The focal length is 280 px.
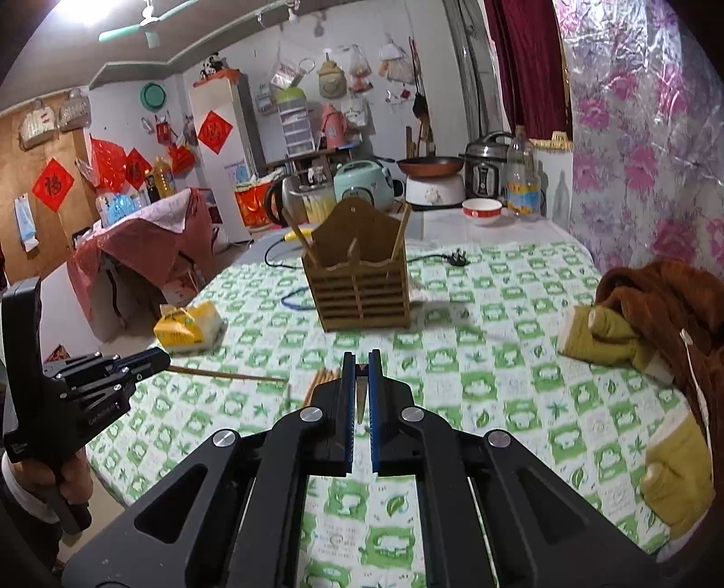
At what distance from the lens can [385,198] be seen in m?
0.97

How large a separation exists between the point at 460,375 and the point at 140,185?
9.792 feet

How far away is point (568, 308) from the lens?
37.4 centimetres

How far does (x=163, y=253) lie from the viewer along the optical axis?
1.44 metres

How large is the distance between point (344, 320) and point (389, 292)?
89 millimetres

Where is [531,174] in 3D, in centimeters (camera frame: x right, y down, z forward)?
(51.0, -34.9, 68.1)

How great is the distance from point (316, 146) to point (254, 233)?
87.9 centimetres

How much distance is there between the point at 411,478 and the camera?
22.7 centimetres

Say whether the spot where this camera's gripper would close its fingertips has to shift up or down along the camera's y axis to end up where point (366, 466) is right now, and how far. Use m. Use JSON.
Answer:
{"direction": "down", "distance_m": 0.148}

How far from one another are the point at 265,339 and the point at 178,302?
5.929 ft

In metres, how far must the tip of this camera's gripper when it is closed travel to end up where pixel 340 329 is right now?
0.33

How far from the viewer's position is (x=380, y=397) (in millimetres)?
89

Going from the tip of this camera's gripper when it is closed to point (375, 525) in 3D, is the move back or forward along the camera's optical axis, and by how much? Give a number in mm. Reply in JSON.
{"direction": "forward", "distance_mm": 59}

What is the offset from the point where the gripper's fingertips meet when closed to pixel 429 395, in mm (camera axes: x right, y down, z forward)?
(80, 91, 184)

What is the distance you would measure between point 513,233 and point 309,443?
742mm

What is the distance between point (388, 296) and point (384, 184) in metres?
0.67

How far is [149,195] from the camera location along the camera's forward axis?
4.664ft

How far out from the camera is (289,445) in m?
0.06

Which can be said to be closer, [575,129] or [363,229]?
[363,229]

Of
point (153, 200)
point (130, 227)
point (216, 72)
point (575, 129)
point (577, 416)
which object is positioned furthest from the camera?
point (216, 72)

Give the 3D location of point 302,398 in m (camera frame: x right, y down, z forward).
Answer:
(-0.079, 0.144, 0.341)

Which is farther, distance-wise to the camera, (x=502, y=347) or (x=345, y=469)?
(x=502, y=347)

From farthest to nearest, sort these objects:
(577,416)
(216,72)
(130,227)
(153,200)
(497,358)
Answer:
(216,72) > (153,200) > (130,227) > (497,358) > (577,416)

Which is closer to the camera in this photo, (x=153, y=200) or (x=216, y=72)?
(x=153, y=200)

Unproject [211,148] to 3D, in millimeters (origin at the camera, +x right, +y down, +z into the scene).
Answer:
(-1436, -1343, 2113)

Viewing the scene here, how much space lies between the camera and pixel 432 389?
0.32 metres

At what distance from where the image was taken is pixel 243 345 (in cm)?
45.4
